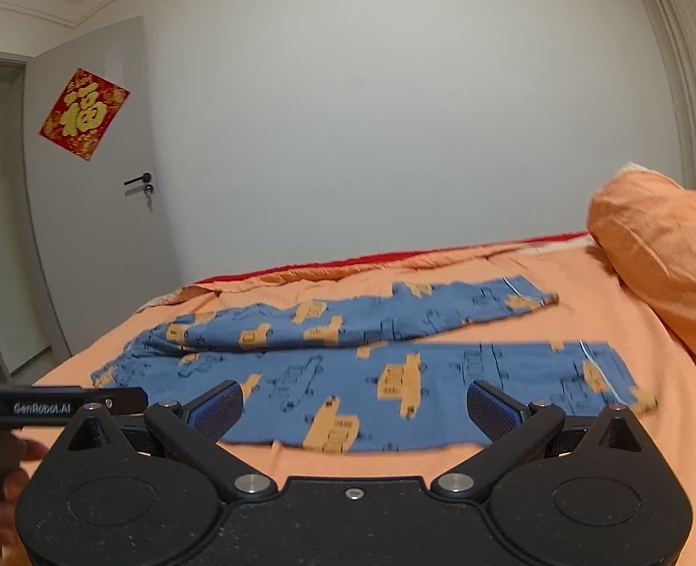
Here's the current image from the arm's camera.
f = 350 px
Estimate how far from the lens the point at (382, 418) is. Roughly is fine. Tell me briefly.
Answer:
Somewhere near 0.27 m.
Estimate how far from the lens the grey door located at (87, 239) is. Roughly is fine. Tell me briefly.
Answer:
Somewhere near 1.44 m.
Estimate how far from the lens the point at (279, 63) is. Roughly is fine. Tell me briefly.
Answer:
Somewhere near 1.41 m.
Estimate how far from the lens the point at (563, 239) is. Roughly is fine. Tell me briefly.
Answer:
Somewhere near 0.72 m.
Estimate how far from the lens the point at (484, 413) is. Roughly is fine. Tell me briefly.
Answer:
Somewhere near 0.11 m.
